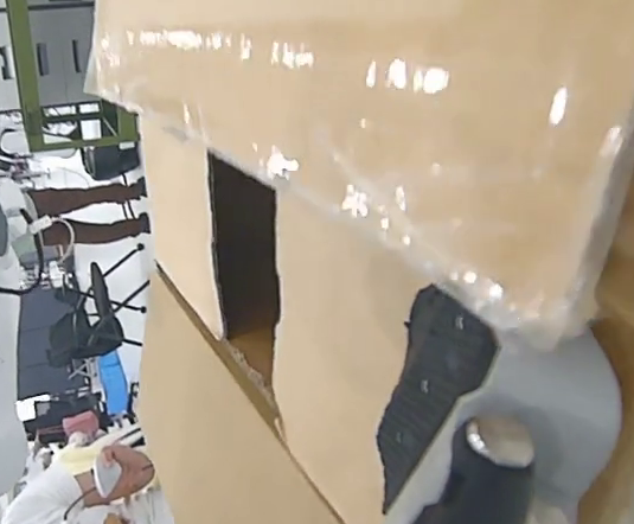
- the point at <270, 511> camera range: 9.5 in
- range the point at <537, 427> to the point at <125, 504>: 48.5 in
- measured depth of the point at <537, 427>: 3.4 in
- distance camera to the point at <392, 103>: 4.3 in
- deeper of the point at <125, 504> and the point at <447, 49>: the point at <125, 504>
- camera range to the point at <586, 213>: 3.4 in
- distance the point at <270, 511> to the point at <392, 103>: 7.6 in
